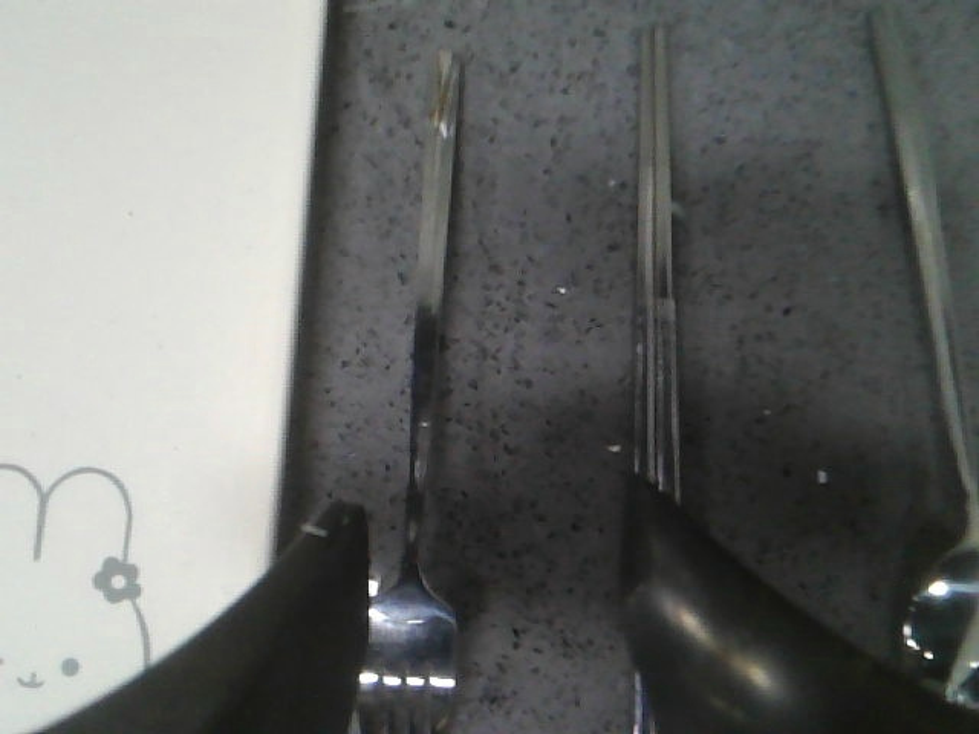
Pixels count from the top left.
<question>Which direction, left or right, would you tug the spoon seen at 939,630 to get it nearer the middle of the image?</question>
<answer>left</answer>
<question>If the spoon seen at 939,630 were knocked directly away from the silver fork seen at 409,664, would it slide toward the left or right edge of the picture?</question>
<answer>right</answer>
